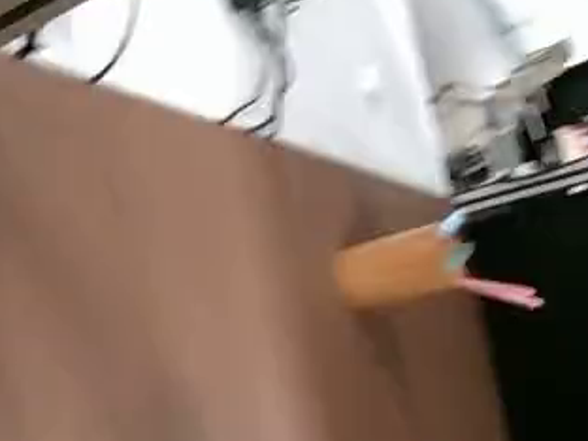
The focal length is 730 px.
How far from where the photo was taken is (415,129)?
54.12 inches

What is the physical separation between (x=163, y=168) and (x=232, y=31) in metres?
0.255

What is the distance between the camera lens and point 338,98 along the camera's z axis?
1.050 meters

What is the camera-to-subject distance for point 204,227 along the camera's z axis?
64.8 cm

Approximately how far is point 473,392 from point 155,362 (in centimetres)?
86.2

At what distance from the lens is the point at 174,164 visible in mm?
633

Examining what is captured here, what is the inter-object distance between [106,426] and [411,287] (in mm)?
456

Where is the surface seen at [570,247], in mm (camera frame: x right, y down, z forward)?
(527, 54, 1399)

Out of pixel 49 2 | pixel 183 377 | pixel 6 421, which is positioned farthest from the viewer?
pixel 183 377

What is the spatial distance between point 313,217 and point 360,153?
0.241 metres

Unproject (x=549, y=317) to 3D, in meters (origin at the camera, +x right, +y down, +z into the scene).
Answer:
(0.493, 0.188, 1.401)

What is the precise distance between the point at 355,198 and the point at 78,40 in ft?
1.654

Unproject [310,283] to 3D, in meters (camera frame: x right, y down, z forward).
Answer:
(0.018, 0.071, 0.806)

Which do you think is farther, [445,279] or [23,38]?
[445,279]

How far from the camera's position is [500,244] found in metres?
1.465

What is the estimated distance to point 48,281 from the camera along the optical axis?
1.529 ft

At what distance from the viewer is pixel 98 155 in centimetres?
54.9

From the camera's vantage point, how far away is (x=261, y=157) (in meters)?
0.782

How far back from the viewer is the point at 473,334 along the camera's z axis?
1366 millimetres

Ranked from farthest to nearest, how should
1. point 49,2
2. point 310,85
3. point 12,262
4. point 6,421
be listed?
point 310,85
point 12,262
point 6,421
point 49,2

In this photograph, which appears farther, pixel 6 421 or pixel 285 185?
pixel 285 185

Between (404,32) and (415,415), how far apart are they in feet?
2.680

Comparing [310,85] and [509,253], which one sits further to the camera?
[509,253]
